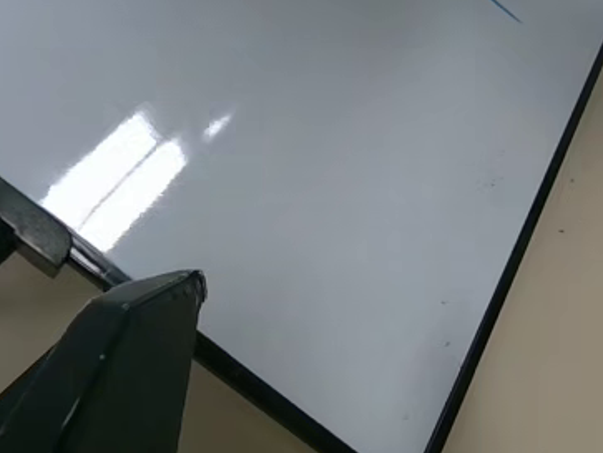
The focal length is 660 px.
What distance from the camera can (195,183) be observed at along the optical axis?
0.545 ft

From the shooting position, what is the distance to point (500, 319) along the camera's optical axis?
0.196 meters

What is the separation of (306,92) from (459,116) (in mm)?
58

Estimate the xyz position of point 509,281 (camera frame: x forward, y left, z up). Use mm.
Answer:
(202, -66, -17)

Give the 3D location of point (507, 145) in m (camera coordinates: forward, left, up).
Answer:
(0.224, -0.072, 0.029)

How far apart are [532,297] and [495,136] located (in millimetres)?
59

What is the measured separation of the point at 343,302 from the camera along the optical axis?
0.173m

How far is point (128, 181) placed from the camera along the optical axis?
15.9 centimetres

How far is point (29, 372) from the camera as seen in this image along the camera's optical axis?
70 mm

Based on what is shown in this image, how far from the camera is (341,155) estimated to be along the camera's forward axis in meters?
0.191

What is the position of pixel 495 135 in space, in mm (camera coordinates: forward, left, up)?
(223, -68, 32)

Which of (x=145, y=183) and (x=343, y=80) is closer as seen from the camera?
(x=145, y=183)

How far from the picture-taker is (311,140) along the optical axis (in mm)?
188

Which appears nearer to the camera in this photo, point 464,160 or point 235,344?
point 235,344

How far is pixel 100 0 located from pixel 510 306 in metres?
0.144

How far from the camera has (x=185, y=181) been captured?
16.5cm

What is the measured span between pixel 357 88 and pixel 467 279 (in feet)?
0.222

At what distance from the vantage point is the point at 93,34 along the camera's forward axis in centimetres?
16.8

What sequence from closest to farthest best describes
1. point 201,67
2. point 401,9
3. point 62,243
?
point 62,243
point 201,67
point 401,9

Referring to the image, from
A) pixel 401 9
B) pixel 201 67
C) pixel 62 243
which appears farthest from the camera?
pixel 401 9

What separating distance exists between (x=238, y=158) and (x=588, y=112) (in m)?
0.157

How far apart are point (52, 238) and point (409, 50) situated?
0.436 feet

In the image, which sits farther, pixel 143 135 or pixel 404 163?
pixel 404 163
